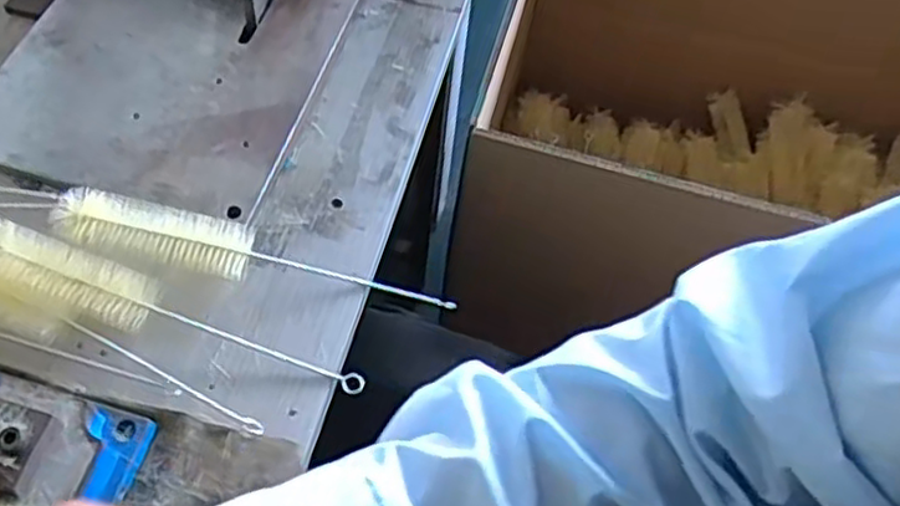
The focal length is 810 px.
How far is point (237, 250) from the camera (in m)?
0.47
